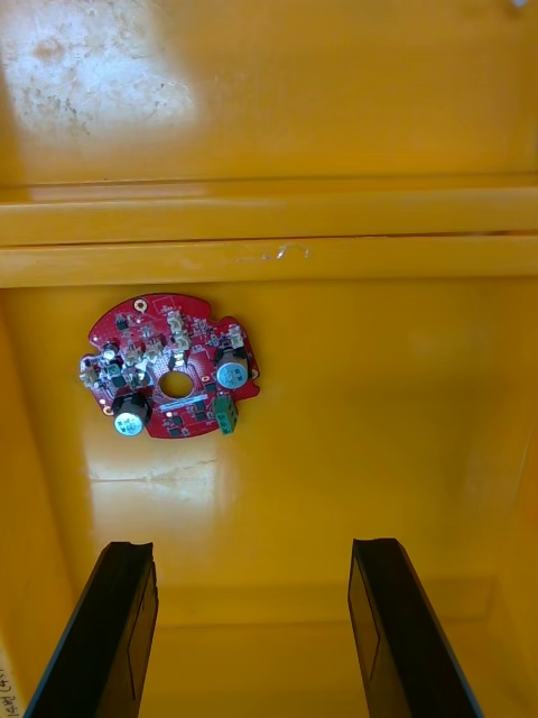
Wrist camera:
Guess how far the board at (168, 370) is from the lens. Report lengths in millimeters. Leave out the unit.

236

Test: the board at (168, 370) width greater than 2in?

Yes.

